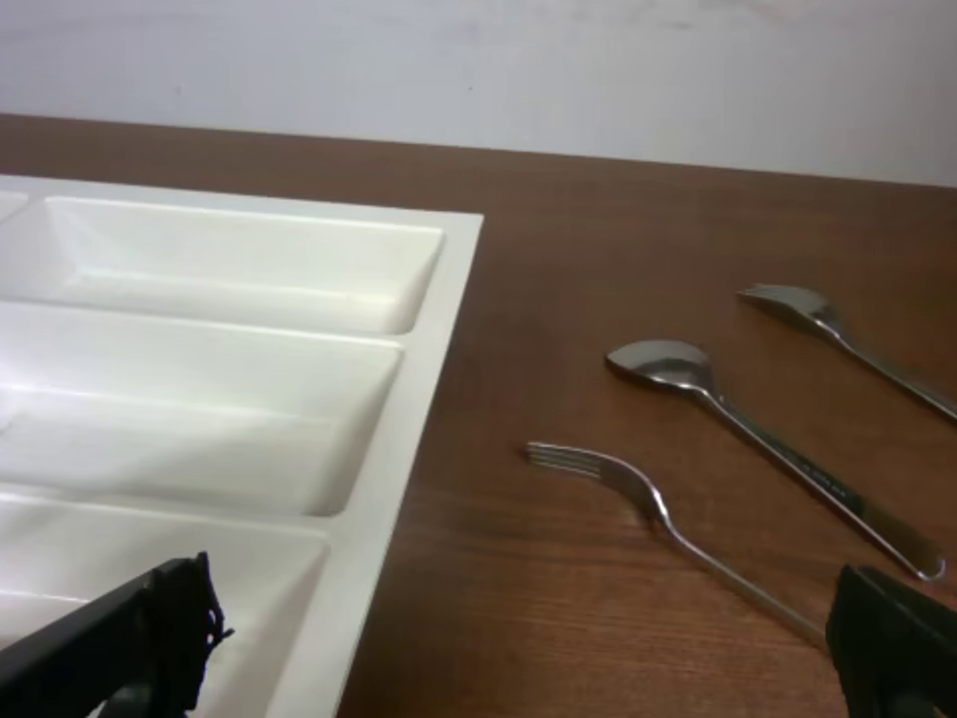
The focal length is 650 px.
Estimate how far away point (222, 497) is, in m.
0.286
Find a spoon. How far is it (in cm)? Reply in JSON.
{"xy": [662, 361], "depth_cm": 35.5}
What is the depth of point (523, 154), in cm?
59.0
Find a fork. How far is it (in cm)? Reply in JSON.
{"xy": [798, 306], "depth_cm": 39.9}
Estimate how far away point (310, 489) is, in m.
0.292
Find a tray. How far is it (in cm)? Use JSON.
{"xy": [166, 348], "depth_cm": 30.8}
